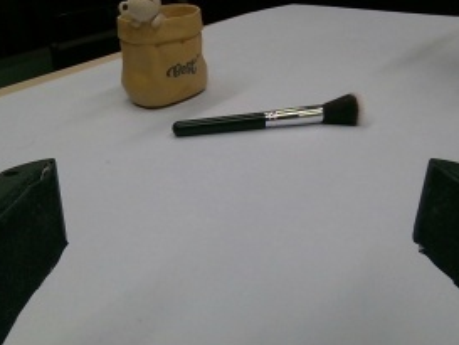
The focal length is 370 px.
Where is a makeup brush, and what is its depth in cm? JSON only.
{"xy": [335, 113], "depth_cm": 28.6}
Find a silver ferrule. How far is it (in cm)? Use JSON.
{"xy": [296, 116], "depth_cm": 29.1}
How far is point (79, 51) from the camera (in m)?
1.31
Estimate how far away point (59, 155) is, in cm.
28.5
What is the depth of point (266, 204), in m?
0.22
